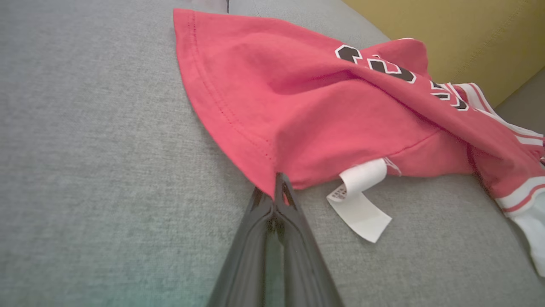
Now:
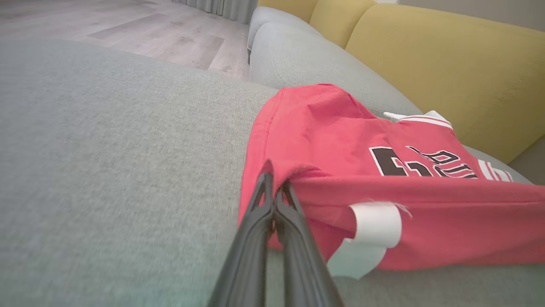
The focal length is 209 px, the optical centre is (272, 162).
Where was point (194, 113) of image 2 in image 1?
[155, 27]
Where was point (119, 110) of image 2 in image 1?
[66, 20]
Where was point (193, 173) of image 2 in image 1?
[154, 79]
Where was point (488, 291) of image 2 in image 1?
[462, 198]
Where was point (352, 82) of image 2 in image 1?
[338, 23]
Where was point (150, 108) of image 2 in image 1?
[104, 20]
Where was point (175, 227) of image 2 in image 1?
[133, 124]
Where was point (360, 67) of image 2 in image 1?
[348, 10]
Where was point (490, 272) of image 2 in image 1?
[465, 183]
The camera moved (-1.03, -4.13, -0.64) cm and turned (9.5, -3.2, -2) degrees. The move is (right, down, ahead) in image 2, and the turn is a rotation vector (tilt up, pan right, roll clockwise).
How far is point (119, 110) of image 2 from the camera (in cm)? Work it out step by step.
Same point in image 1: (66, 20)
Lens distortion: too large to triangulate
Depth ≈ 17.8 cm
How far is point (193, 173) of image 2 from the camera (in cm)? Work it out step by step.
Same point in image 1: (154, 79)
Lens distortion: small
Corrected for the turn = (154, 79) rotated by (-9.5, 3.2, 2) degrees = (176, 115)
Shift in y = 115 - 173 = -58 px
Pixels from centre = 115 - 162 = -47 px
Depth = (focal length * move down - pixels from centre * move ahead) / shift = (209 * (-4.13) - (-47) * (-0.64)) / (-58) = (-863.17 - 30.08) / (-58) = -893.25 / (-58) = 15.4 cm
